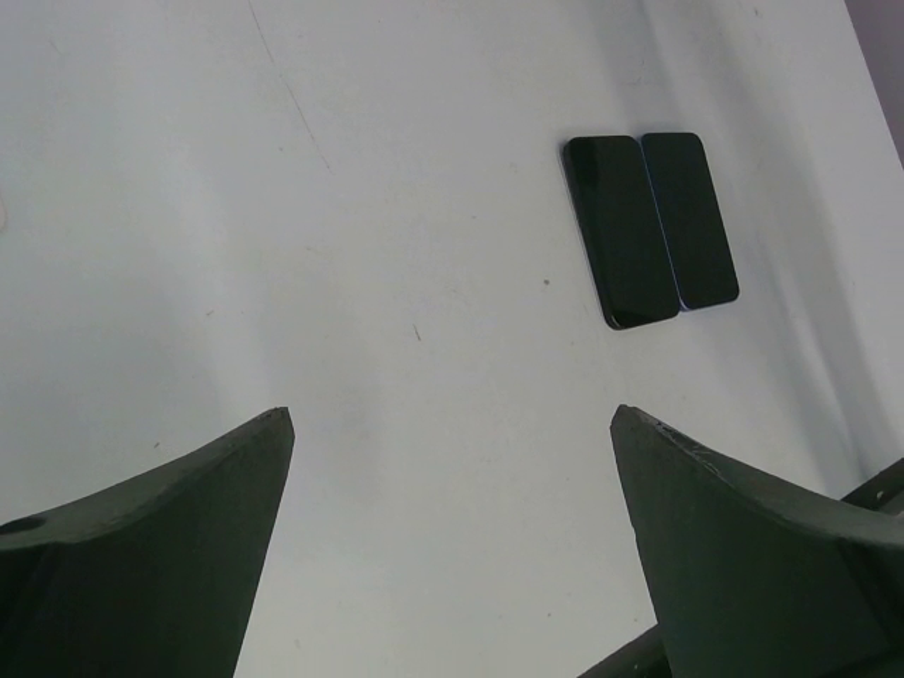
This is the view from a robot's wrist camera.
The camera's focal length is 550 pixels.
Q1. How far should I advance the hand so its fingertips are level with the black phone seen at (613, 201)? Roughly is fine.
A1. ~26 cm

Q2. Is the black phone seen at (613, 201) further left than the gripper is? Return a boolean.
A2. false

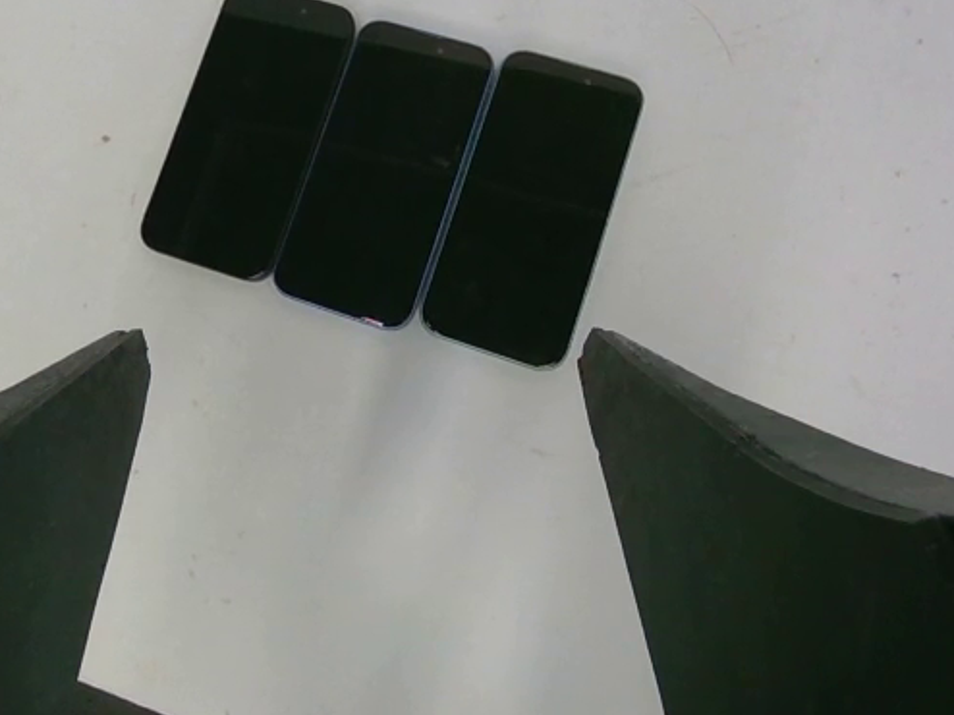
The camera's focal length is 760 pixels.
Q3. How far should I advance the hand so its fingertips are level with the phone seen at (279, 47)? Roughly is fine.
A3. ~25 cm

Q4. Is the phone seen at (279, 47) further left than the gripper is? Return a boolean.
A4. true

